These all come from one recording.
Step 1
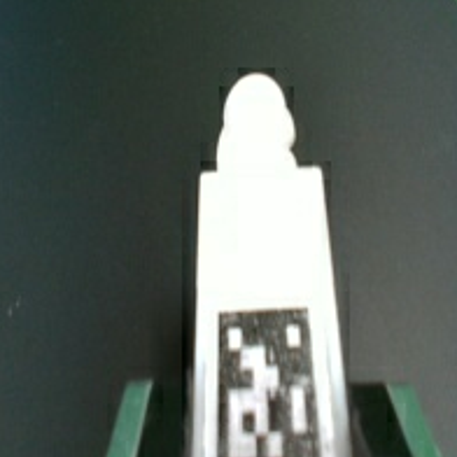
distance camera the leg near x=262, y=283 roughly 7.8 centimetres
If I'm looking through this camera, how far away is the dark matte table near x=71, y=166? roughly 13.3 centimetres
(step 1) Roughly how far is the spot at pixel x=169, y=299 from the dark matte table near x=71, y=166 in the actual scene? roughly 4.9 centimetres
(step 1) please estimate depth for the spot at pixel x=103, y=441 roughly 10.1 centimetres
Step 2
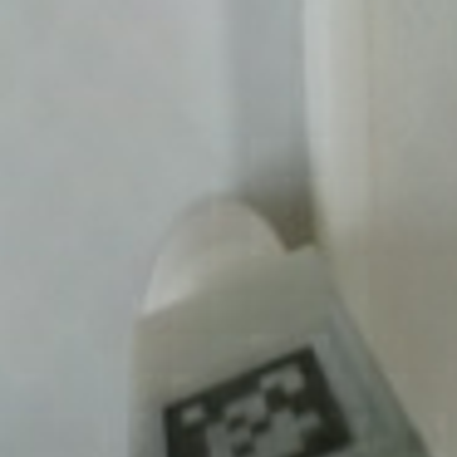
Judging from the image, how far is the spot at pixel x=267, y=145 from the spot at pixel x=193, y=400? roughly 6.1 centimetres
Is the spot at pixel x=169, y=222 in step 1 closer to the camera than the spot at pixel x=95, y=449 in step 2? yes
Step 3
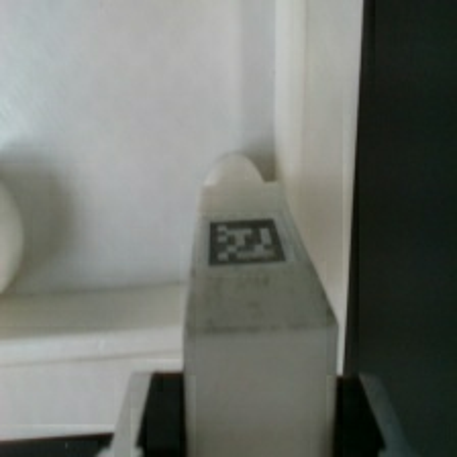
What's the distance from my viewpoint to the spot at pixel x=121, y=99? roughly 14.3 centimetres
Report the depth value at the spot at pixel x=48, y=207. roughly 14.9 centimetres
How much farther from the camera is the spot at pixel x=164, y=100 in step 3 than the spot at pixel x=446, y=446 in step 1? 4.6 centimetres
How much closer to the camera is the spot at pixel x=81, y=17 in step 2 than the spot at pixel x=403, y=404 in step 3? 3.0 centimetres
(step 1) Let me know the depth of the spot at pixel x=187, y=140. roughly 13.4 centimetres
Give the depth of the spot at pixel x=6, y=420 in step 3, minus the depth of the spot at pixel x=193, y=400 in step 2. 3.8 centimetres
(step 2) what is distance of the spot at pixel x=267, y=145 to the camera roughly 15.5 centimetres
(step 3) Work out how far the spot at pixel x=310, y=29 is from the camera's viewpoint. roughly 11.8 centimetres
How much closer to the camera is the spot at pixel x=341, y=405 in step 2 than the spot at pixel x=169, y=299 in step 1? 2.2 centimetres
